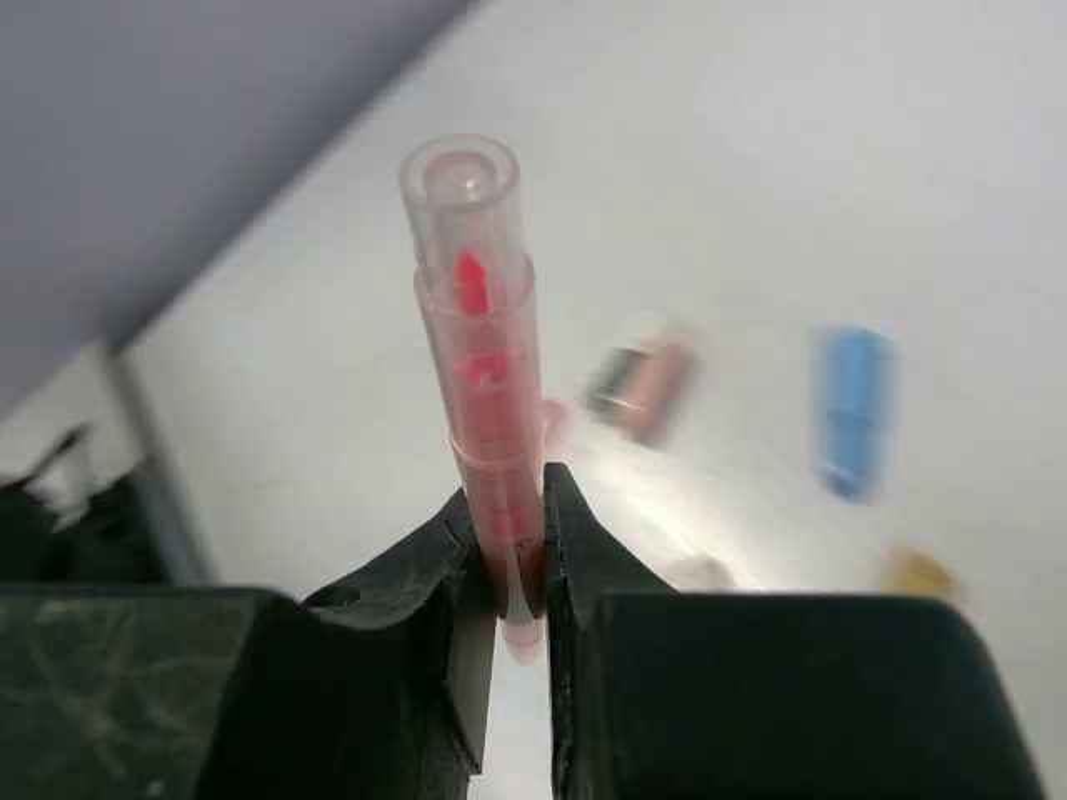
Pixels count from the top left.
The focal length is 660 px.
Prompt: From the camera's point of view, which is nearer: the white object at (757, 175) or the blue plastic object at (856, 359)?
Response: the blue plastic object

